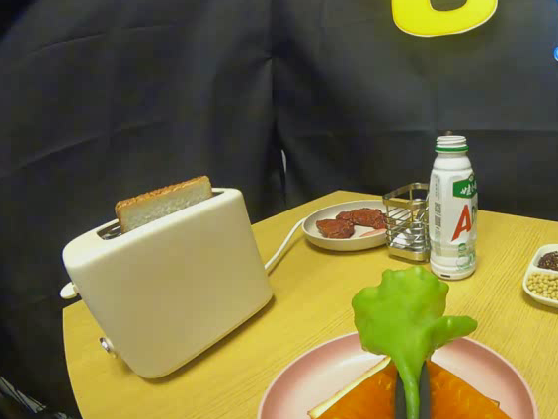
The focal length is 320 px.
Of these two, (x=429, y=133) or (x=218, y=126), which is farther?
(x=218, y=126)

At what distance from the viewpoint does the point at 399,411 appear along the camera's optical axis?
0.264ft

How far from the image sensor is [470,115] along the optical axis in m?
0.550

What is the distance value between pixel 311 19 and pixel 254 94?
0.309 metres

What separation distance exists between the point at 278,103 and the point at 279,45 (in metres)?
0.219

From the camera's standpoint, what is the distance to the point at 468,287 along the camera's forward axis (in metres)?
0.327

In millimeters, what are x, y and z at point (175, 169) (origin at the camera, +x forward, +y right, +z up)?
(851, -303, 125)

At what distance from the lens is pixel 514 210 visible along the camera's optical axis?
20.74 inches

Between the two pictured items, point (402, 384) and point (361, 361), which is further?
point (361, 361)

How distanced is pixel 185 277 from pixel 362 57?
70.5 centimetres

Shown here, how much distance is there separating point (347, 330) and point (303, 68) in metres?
0.814

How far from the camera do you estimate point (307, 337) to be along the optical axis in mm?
328

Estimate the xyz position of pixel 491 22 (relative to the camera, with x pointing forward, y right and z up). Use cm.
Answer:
(44.3, 37.3, 47.3)

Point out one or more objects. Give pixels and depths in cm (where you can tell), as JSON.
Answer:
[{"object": "pink plate", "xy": [296, 392], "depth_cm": 23.3}, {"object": "white bottle", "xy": [453, 209], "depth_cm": 32.6}, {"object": "leafy greens", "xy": [404, 314]}, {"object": "small wire rack", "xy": [407, 221]}, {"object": "white toaster", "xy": [180, 289], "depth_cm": 31.2}]

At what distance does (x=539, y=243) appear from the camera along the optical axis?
355 mm

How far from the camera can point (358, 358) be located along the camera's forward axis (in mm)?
261

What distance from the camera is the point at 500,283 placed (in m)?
0.310

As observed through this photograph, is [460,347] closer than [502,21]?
Yes
